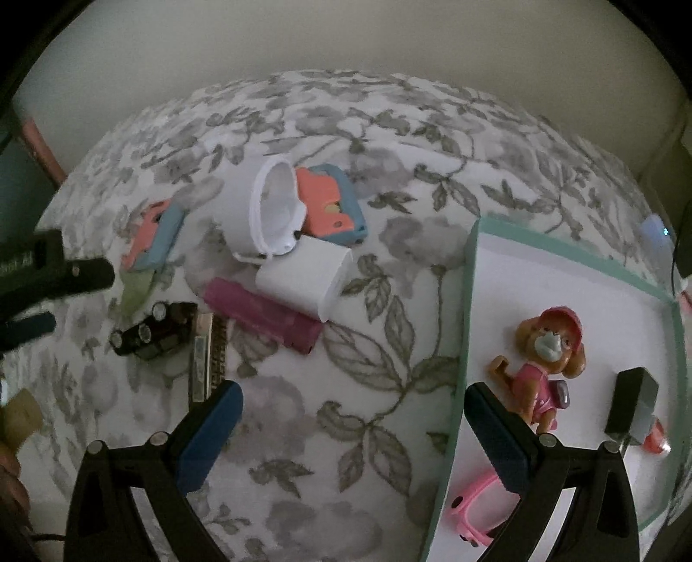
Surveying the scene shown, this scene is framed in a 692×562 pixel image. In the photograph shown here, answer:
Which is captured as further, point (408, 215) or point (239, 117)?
point (239, 117)

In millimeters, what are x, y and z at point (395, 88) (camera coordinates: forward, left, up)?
(275, -62, 299)

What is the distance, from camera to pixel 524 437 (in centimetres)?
6.4

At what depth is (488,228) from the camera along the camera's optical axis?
0.150 metres

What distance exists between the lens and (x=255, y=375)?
14.6 cm

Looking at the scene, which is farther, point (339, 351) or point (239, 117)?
point (239, 117)

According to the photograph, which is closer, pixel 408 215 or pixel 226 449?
pixel 226 449

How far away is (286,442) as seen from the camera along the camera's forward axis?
132 mm

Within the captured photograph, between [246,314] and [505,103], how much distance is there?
0.459 meters

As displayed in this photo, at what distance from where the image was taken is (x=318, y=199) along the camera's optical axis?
167 millimetres

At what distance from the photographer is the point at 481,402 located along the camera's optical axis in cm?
8.9

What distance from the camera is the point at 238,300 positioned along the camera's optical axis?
6.09 inches

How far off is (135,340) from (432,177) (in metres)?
0.253

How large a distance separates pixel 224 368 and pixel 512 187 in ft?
0.891

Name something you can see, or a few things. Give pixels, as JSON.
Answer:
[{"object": "plain cream wall", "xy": [346, 39]}]

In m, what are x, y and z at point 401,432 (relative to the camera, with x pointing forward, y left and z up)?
(0.132, -0.028, -0.070)

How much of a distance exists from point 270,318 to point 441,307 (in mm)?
104

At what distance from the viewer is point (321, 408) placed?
0.139 metres
